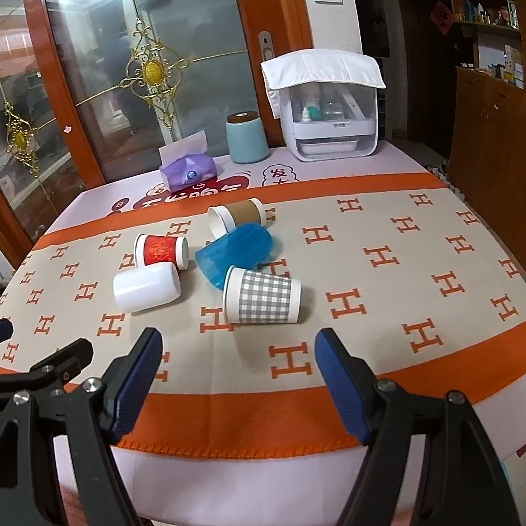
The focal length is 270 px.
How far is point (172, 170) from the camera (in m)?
0.634
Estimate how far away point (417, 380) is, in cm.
22.5
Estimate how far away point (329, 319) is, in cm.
31.5
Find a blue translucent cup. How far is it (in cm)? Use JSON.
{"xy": [235, 254], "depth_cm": 36.0}
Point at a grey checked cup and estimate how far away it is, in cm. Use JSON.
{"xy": [261, 296], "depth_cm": 29.3}
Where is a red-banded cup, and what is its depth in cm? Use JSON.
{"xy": [162, 251], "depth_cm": 39.6}
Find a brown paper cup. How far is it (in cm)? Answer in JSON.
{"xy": [236, 216], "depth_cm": 42.2}
